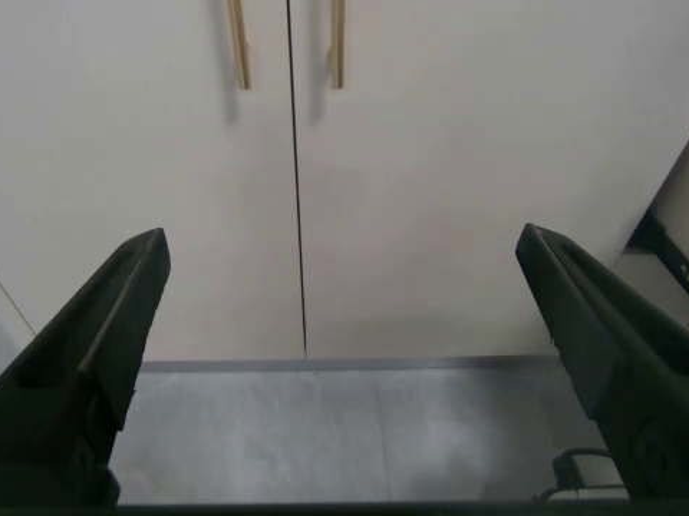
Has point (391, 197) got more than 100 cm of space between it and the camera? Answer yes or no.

no

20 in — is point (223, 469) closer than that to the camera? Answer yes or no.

no

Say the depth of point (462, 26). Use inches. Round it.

roughly 17 in

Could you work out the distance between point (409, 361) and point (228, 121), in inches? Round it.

roughly 23 in

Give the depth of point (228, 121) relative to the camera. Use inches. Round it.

roughly 19 in

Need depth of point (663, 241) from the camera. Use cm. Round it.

roughly 61 cm

